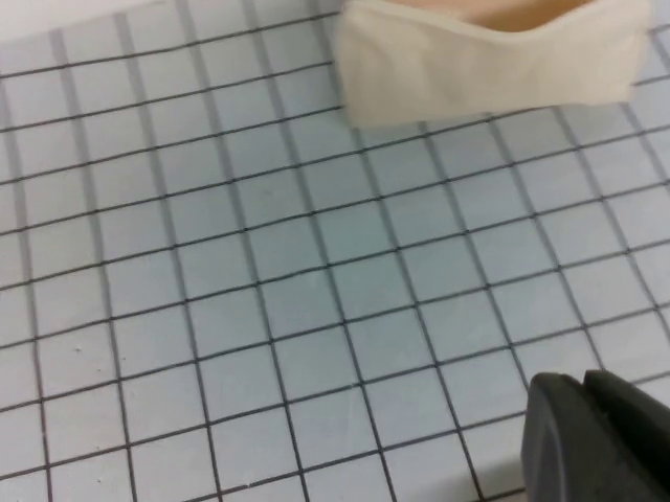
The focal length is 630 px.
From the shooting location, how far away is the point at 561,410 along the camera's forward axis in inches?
3.75

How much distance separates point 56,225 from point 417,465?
298mm

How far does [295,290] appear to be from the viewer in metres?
0.428

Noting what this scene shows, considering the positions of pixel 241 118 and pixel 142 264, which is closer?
pixel 142 264

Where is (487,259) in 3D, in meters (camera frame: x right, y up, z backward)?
(0.106, 0.000, -0.430)

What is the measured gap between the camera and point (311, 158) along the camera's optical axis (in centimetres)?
46.9

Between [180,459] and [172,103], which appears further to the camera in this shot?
[172,103]

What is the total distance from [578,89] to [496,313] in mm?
163

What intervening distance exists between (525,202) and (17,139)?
0.379 meters

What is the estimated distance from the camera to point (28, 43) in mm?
508

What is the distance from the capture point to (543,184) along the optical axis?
451 millimetres

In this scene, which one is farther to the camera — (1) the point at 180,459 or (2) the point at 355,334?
(2) the point at 355,334

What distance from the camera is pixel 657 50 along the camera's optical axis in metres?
0.491

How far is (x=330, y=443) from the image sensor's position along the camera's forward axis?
0.387 metres

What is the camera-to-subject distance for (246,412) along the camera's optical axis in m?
0.397

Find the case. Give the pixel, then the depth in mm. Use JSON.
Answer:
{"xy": [482, 52], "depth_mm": 389}

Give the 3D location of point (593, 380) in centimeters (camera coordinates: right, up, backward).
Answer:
(4.4, -2.0, -10.7)
